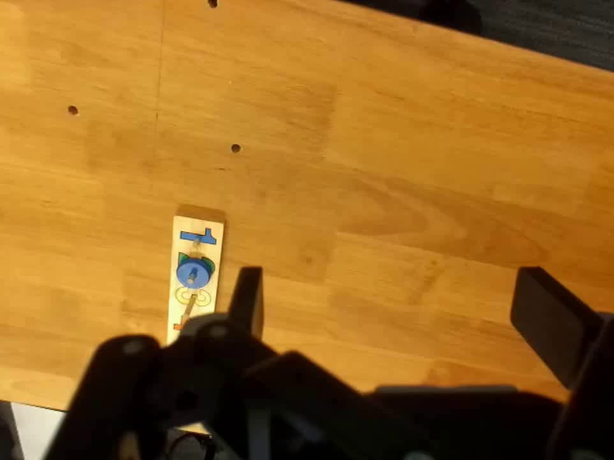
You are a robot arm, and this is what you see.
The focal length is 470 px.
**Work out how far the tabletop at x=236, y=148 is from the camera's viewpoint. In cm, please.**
I'd say 47.0 centimeters.

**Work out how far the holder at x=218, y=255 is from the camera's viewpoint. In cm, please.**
I'd say 52.1 centimeters.

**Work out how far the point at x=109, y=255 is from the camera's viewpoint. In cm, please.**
I'd say 53.8 centimeters.

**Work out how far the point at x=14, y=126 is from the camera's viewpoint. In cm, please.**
I'd say 46.7 centimeters.

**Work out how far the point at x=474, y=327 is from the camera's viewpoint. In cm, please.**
I'd say 56.8 centimeters.

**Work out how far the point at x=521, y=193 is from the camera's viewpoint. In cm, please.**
I'd say 48.2 centimeters.

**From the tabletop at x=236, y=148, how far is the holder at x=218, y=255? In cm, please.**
Roughly 12.5 centimeters in a straight line.

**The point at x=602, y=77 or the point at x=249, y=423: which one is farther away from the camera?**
Probably the point at x=602, y=77.

